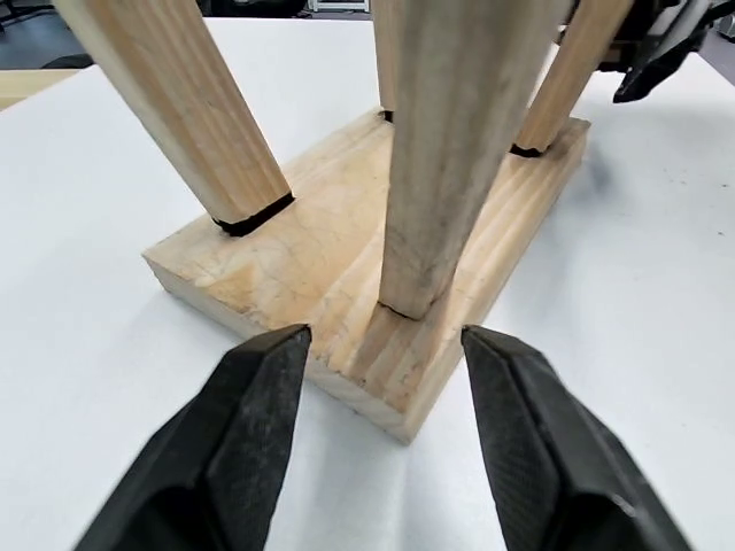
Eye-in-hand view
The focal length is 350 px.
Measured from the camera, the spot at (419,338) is 118 mm away.
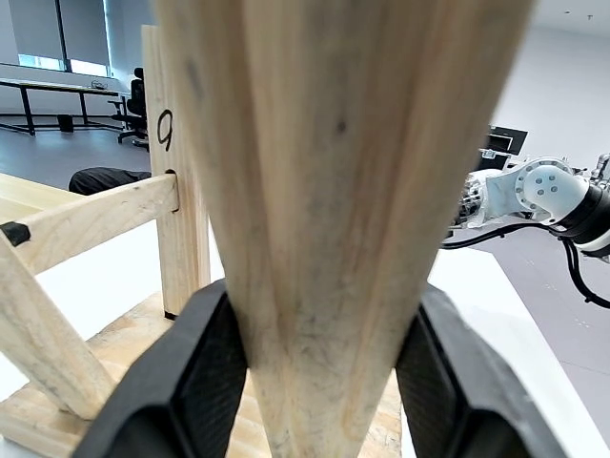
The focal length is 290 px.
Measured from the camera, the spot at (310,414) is 84 mm away.
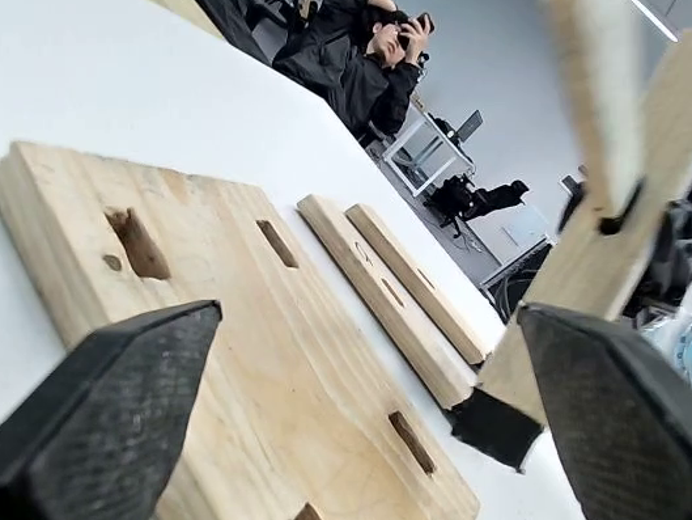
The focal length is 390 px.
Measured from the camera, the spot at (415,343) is 320 mm away.
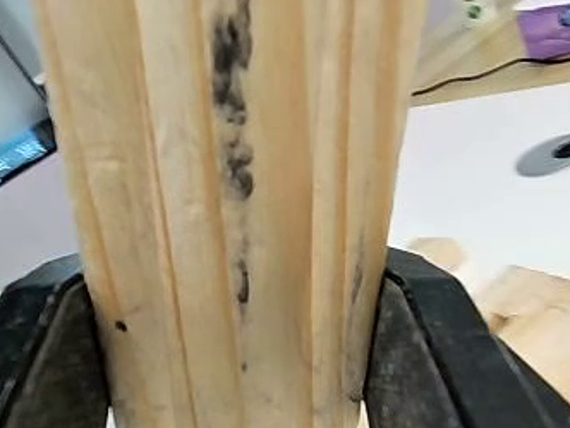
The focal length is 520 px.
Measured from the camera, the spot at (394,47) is 64 mm away.
